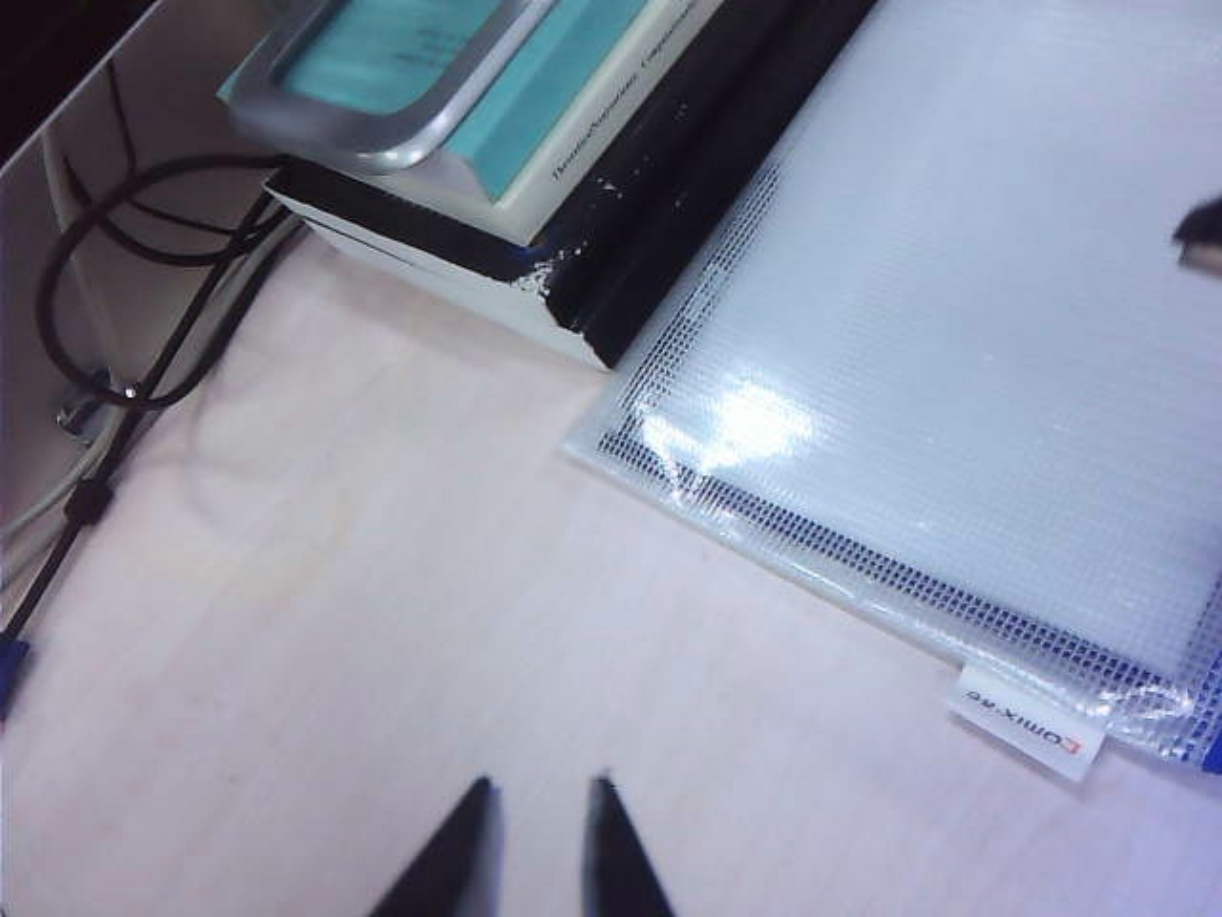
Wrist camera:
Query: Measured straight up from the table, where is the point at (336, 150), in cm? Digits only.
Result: 9.7
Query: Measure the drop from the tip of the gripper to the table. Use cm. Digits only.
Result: 18.8
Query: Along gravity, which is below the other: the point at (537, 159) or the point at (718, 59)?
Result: point at (718, 59)
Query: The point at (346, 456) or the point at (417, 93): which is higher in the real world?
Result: point at (417, 93)
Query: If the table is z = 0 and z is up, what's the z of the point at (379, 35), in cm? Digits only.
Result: 9.7
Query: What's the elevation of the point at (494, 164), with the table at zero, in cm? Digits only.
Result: 8.1
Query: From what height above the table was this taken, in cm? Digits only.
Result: 28.0
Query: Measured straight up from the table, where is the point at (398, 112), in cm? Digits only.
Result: 10.0
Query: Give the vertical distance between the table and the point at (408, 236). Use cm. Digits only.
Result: 4.8
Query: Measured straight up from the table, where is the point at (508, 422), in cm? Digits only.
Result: 0.0
